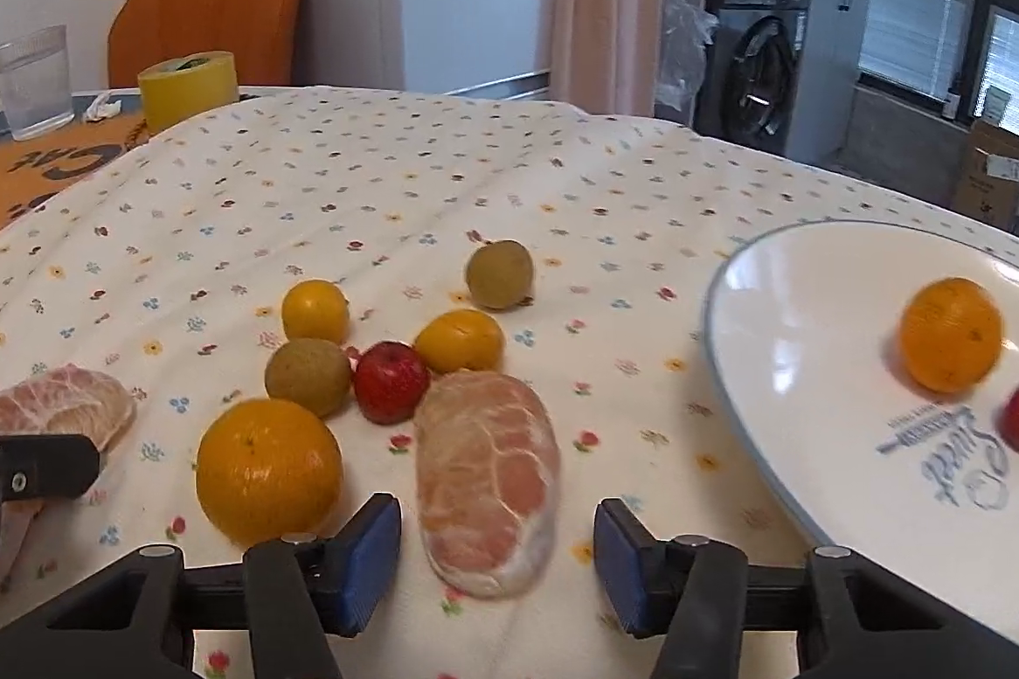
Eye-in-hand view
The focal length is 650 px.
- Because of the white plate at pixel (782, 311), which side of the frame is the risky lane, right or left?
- Right.
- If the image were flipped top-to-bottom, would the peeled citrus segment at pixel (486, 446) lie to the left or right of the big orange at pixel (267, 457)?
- Right.
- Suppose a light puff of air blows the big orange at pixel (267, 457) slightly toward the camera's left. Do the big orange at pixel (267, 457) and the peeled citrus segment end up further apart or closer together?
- Further apart.
